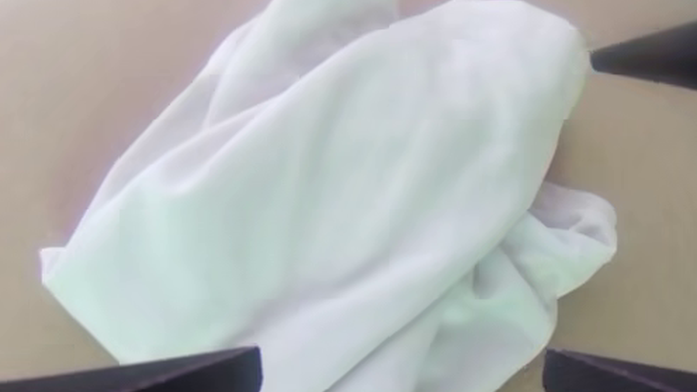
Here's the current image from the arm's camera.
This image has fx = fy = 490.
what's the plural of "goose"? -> geese
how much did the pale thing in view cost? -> can't tell from the photo
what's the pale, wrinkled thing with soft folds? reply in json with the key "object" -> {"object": "cloth"}
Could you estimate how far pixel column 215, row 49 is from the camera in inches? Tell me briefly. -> 10.8 in, roughly.
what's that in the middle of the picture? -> a crumpled white cloth
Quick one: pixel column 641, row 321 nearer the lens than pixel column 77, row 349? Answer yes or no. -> No
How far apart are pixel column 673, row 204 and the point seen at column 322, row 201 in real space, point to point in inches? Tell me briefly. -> Estimated: 13.8 in.
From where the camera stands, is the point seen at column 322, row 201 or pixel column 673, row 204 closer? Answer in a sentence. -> The point seen at column 322, row 201 is the nearer one.
